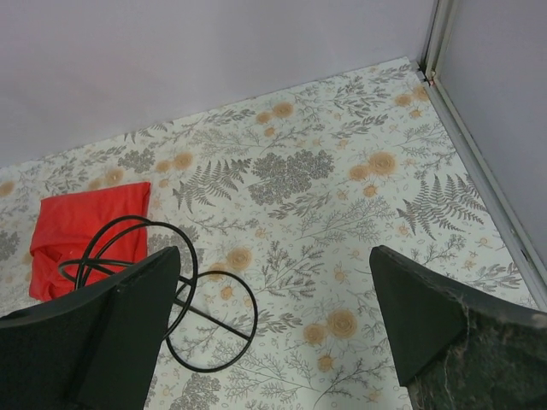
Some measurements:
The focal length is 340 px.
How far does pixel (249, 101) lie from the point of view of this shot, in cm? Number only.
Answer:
67.9
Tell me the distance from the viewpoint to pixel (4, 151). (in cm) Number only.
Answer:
70.0
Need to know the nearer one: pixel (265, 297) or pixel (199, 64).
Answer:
pixel (265, 297)
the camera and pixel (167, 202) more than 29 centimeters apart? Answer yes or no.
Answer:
yes
